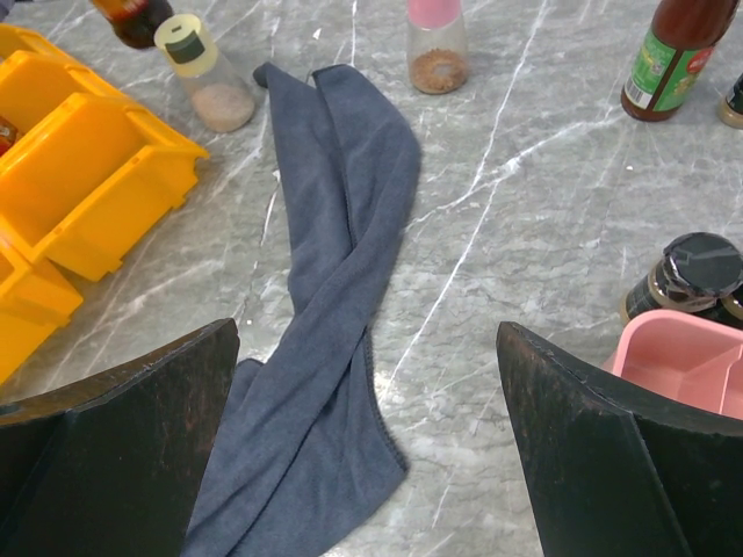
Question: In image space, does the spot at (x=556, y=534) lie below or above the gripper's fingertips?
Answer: below

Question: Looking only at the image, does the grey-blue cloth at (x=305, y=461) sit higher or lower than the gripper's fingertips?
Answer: lower

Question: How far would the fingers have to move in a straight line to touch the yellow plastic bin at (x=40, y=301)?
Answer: 0.395 metres

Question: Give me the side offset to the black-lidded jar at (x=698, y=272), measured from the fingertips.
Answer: right: 0.186 metres

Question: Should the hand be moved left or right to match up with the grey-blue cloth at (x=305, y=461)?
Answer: left

